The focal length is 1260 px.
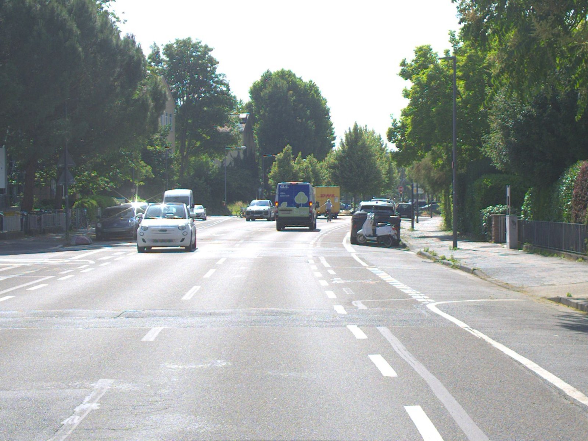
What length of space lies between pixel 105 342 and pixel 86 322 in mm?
2430

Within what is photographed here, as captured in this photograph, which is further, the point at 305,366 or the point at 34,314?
the point at 34,314

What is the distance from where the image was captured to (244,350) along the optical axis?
1246 centimetres

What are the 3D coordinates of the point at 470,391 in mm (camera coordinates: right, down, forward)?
(1397, 1345, 9984)

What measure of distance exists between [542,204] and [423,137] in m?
16.0

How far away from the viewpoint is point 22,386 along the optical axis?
993 cm

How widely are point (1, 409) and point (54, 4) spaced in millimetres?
41940

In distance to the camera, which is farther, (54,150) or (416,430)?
(54,150)

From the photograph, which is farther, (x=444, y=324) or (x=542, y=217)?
(x=542, y=217)

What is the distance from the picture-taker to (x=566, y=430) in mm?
8391

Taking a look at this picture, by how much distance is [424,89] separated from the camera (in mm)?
53498

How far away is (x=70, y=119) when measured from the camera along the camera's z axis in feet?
165

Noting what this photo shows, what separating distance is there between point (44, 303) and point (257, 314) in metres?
3.61

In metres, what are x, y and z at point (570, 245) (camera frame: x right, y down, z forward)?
(7.24, 0.65, 33.10)

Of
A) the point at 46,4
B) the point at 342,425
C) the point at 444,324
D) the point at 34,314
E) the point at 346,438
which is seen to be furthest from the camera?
the point at 46,4

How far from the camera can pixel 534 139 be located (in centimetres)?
3680

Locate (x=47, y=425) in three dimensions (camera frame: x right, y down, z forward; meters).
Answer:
(-1.60, 1.32, 8.17)

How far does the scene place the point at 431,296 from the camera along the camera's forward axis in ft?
66.6

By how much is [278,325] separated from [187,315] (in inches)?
72.5

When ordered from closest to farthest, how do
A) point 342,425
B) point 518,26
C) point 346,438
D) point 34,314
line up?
point 346,438, point 342,425, point 34,314, point 518,26

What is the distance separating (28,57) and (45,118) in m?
2.46

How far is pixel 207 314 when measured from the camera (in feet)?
54.5

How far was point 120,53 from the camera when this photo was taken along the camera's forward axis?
52818 millimetres
